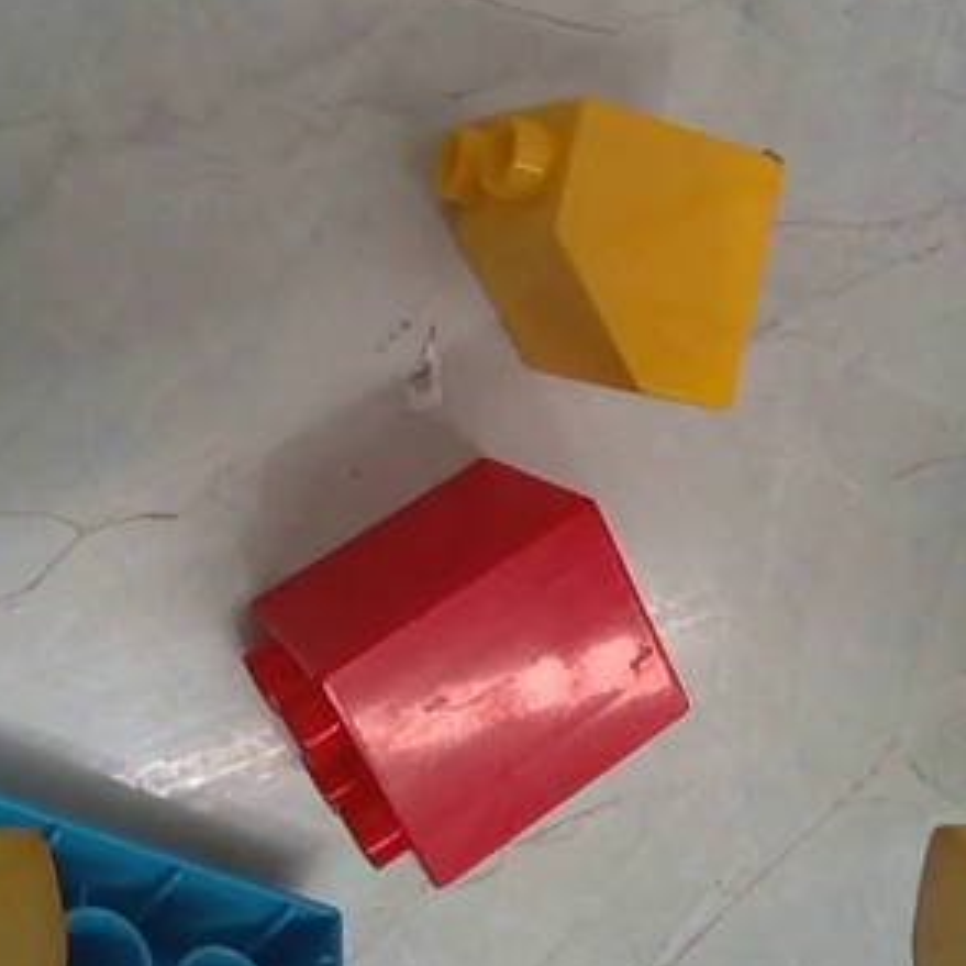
check: width of the red brick located at (469, 664) < 3 cm?
no
Camera distance of the yellow sloped brick located at (621, 242)? Tell me briefly.
Roughly 14.9 cm from the viewpoint.
I'd like the distance from the camera to the red brick located at (469, 664). Tell me briefly.
Roughly 14.8 cm.
Jaw opening for the yellow sloped brick located at (621, 242)? Tell me briefly.
Looks like 4.2 cm.
